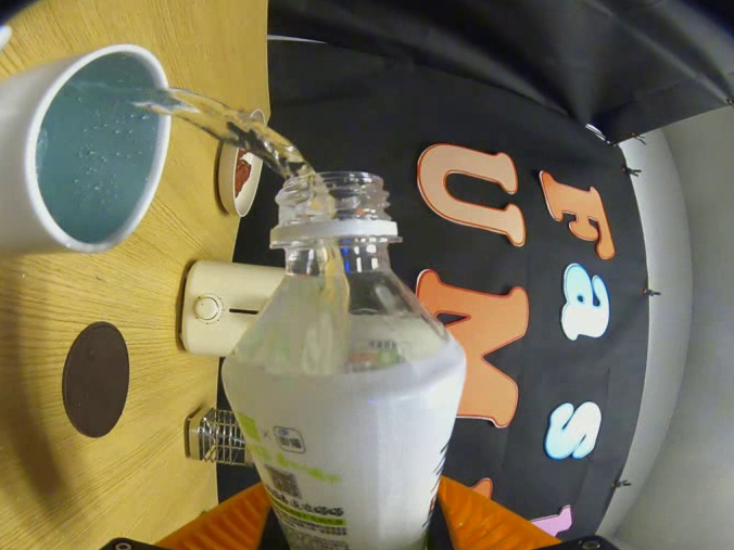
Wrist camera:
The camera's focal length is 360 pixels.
which of the dark round coaster at (96, 379) and the point at (649, 320) does the camera see from farther away
Options: the dark round coaster at (96, 379) | the point at (649, 320)
the point at (649, 320)
Depth estimate for the round button at (205, 308), please.
Options: 351 millimeters | 101 millimeters | 188 millimeters | 54 millimeters
351 millimeters
how far away is the point at (473, 254) from the camera in this shot
Options: 1383 millimeters | 767 millimeters
767 millimeters
Along the viewing direction, how far away is the point at (70, 436)?
Options: 47 millimeters | 243 millimeters | 141 millimeters | 81 millimeters
141 millimeters
Tell which is farther away: the point at (142, 327) or the point at (545, 151).
Options: the point at (142, 327) | the point at (545, 151)
the point at (545, 151)
